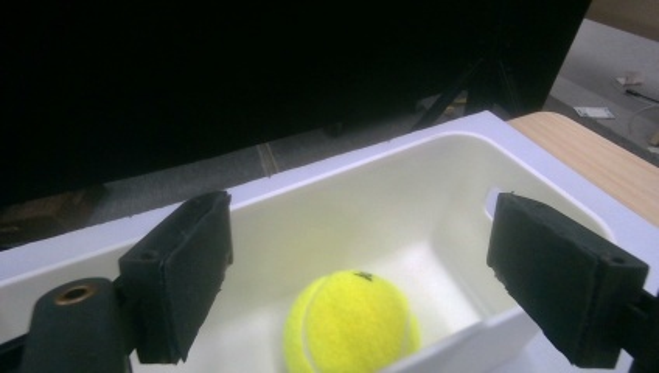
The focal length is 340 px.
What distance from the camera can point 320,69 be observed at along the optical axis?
3.393 feet

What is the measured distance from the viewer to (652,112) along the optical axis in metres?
1.48

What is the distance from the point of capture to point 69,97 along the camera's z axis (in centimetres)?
86.2

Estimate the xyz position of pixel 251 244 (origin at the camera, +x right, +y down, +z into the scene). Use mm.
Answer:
(-41, 31, 176)

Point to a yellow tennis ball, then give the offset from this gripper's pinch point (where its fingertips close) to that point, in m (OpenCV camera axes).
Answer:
(352, 319), offset (0.001, 0.052, 0.037)

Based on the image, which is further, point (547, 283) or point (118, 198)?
point (118, 198)

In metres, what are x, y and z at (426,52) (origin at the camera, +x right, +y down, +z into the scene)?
(0.326, -0.447, 1.123)

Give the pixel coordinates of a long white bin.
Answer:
[373,156]

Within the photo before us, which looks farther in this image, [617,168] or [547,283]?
[617,168]

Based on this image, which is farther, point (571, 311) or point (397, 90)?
point (397, 90)

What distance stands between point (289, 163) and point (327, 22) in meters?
0.58

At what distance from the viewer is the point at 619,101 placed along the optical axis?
156.2cm

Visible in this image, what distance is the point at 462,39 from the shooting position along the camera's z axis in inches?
44.76

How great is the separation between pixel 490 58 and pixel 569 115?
0.59 m

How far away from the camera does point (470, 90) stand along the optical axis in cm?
135.5

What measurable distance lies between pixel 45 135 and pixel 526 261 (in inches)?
45.87

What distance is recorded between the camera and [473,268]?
0.22 meters

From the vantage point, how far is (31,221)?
1036mm

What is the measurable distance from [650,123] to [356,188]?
1861 millimetres
